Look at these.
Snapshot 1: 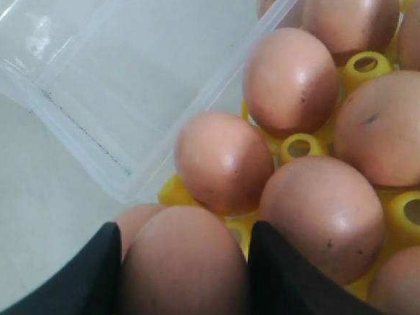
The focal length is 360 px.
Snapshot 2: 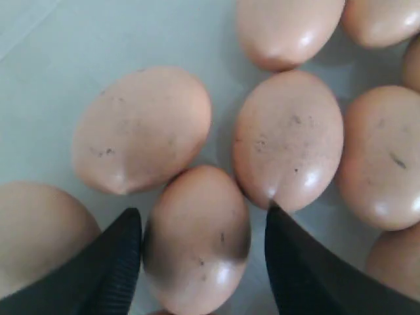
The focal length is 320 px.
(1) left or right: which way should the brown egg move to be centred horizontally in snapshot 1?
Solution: left
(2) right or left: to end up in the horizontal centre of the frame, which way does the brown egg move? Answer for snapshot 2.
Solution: right
